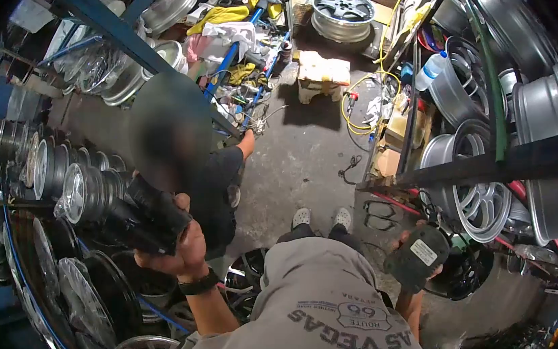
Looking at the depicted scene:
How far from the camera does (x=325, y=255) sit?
49.2 cm

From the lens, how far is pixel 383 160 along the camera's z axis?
0.898 meters

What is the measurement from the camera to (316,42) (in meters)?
1.311

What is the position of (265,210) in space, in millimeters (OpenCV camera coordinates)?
(-83, 229, 1306)

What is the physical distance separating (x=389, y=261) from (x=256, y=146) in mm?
1171

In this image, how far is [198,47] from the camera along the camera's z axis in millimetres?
776

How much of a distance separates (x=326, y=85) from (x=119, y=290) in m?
1.592

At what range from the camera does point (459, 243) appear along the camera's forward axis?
2.536 ft

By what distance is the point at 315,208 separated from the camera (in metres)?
1.275

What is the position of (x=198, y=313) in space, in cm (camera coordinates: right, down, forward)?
(-14.7, 25.0, 29.3)

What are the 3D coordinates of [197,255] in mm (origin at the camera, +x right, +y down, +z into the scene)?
(-123, 121, 279)

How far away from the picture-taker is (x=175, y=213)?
0.219 meters

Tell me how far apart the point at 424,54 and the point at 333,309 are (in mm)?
1172

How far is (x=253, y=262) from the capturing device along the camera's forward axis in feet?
3.725

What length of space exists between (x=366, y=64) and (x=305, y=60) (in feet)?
1.690

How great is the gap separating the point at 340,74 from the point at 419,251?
1.100 metres

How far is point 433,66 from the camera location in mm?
581

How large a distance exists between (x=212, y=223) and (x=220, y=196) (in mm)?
140
